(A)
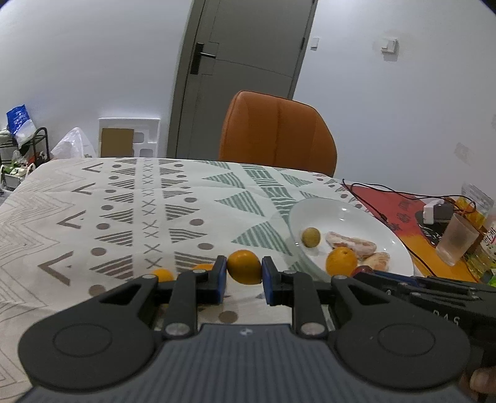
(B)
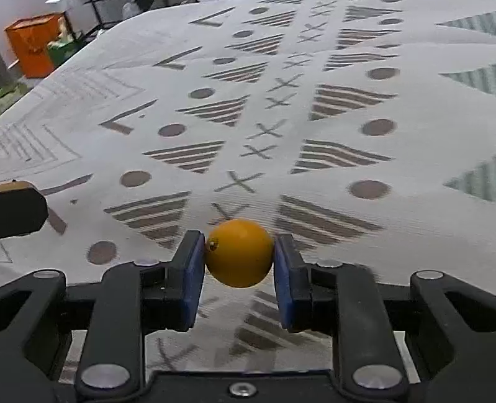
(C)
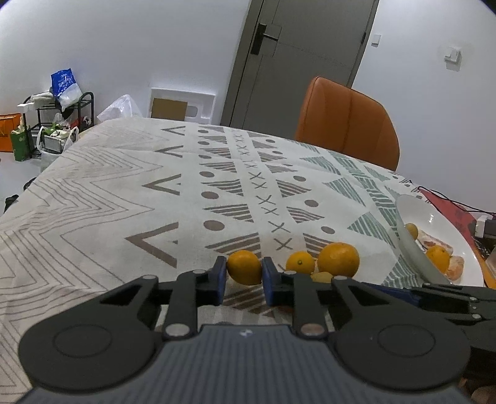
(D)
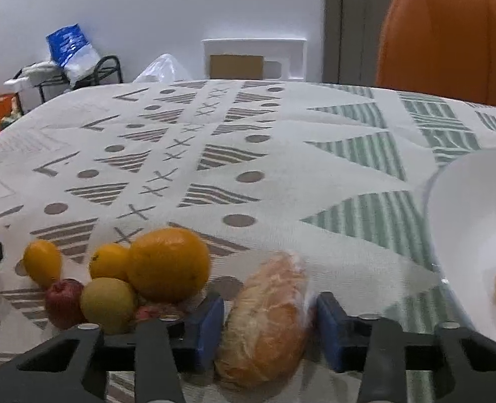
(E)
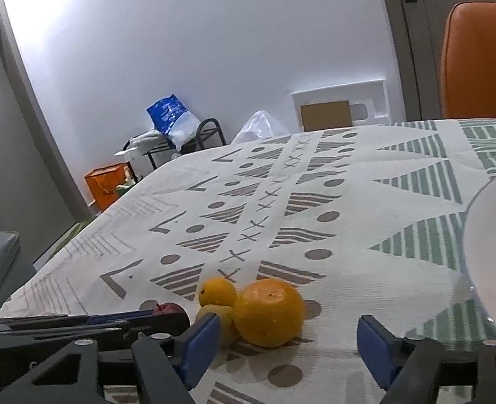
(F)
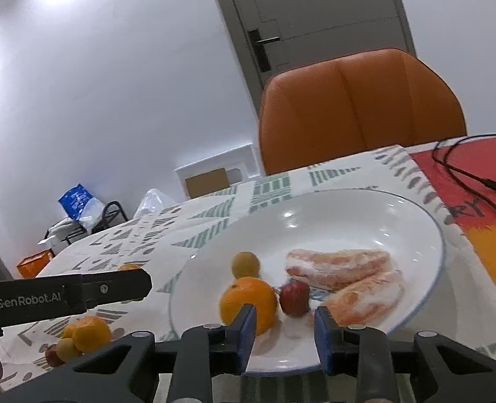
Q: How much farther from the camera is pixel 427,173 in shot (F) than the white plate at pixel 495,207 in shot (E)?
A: 19.3 cm.
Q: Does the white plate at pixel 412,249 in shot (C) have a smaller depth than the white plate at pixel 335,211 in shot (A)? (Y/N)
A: Y.
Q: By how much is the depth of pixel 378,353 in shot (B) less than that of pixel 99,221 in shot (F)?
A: 181.2 cm.
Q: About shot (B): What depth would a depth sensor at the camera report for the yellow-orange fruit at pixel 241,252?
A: 12.6 cm.
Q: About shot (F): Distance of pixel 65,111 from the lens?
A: 178.1 cm.
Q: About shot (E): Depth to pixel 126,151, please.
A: 202.1 cm.
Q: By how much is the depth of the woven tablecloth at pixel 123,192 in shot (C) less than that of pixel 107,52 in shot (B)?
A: 21.9 cm.
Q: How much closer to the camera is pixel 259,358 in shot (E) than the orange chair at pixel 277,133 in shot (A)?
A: 61.0 cm.
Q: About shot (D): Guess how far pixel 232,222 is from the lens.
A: 21.5 cm.
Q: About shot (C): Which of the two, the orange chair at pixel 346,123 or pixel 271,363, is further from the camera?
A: The orange chair at pixel 346,123.
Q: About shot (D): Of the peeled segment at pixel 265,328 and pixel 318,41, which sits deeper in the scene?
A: Pixel 318,41.
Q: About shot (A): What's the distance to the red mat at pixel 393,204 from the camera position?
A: 56.8 cm.
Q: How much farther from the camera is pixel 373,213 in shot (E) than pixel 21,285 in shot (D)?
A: 7.2 cm.
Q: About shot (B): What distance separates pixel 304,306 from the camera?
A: 9.6 cm.
